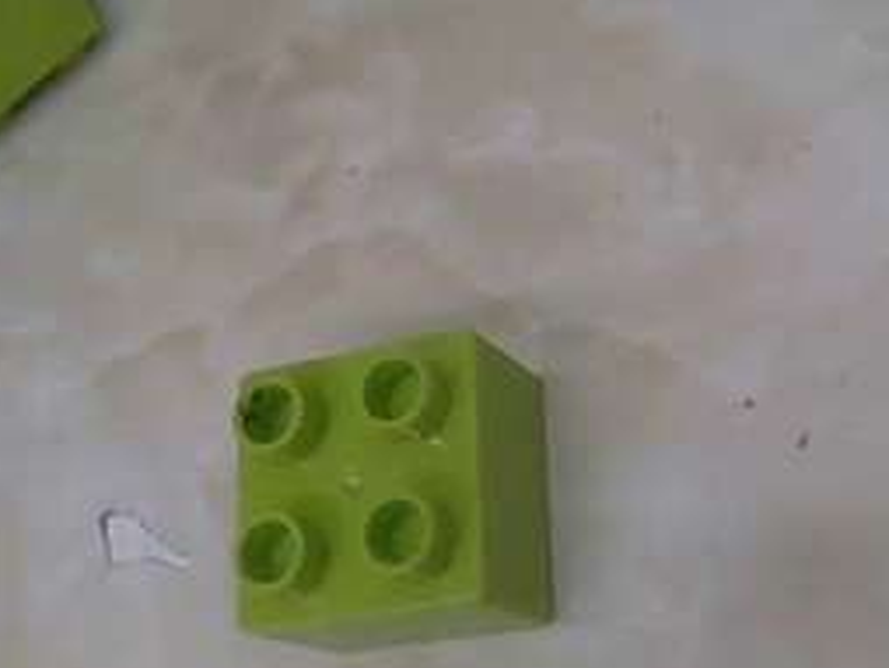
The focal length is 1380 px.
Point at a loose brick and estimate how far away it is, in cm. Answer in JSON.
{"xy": [393, 494], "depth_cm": 14.8}
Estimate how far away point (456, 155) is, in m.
0.184
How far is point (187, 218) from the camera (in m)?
0.197
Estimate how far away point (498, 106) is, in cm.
18.3
